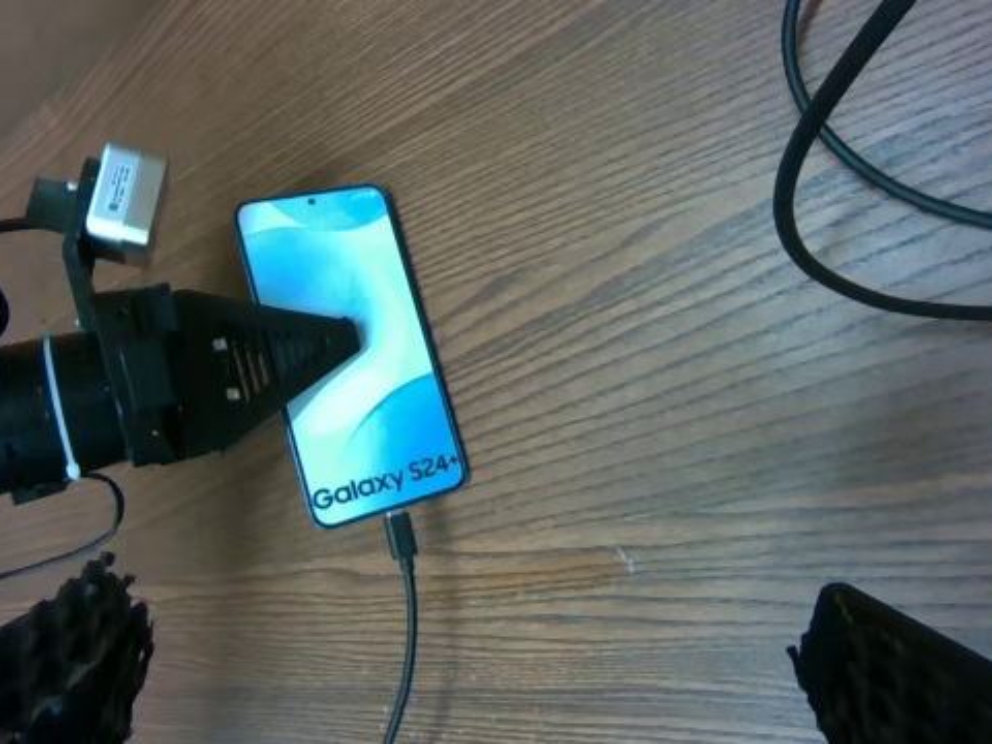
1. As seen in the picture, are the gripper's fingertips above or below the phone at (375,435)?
Below
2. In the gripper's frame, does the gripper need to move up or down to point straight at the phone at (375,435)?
Down
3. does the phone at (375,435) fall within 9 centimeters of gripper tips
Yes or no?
No
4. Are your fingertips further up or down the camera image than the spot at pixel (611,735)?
Up
